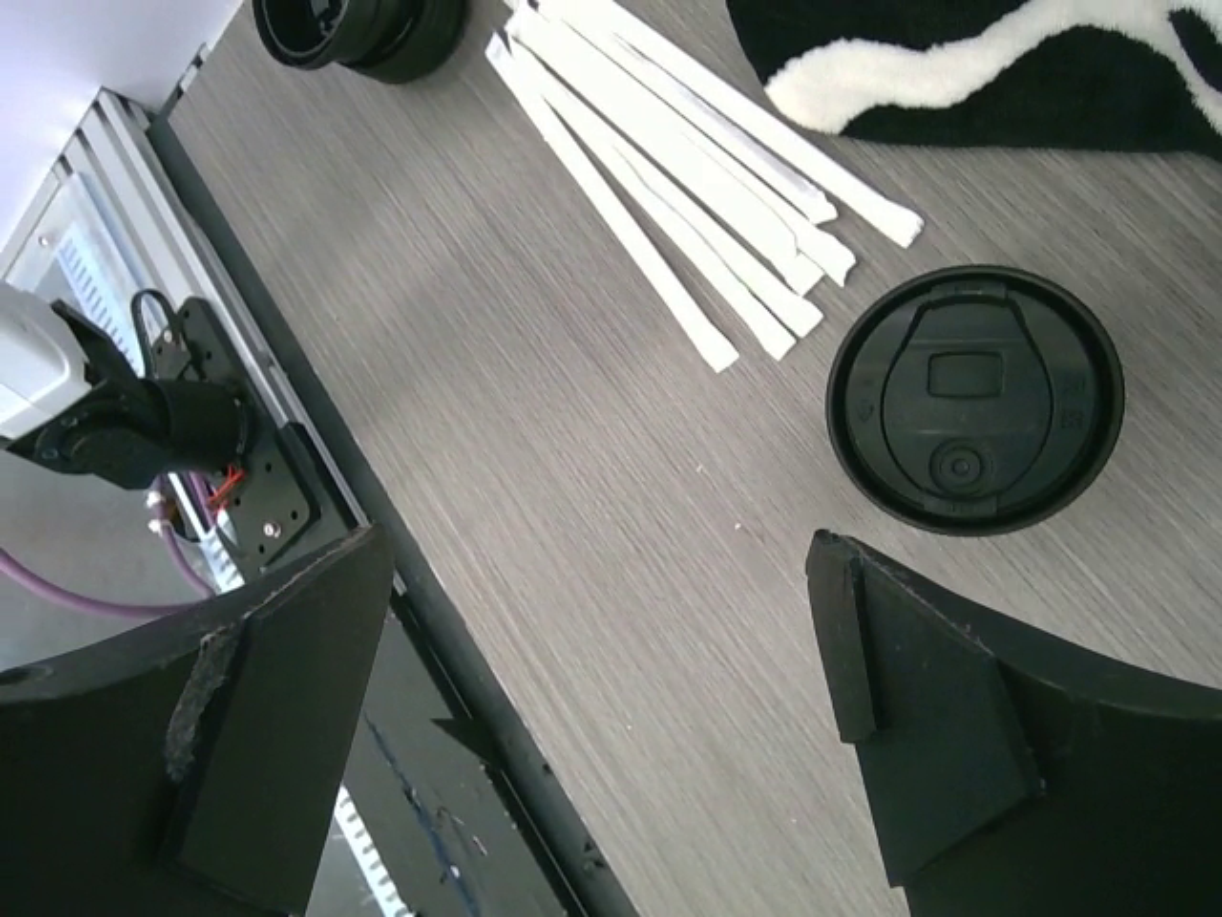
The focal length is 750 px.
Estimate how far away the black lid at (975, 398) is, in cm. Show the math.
Physical span ≈ 8.5 cm
Edges: (975, 268), (975, 533)
Apparent span = 533 - 268 = 265 px
Depth = focal length · physical span / apparent span = 750 · 8.5 / 265 = 24.1 cm
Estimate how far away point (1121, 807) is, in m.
0.061
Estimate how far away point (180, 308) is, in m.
0.546
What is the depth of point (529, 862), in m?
0.427
